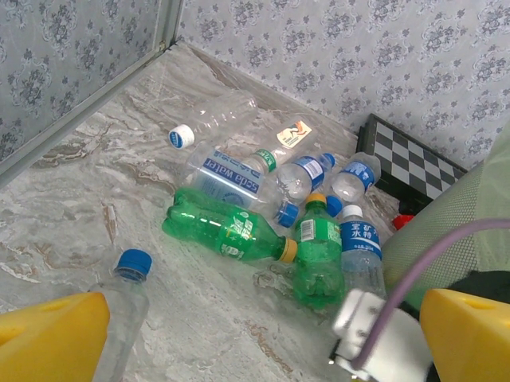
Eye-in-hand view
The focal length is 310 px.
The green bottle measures 57 mm across.
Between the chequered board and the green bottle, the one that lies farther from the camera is the chequered board.
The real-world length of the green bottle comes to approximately 159 mm.
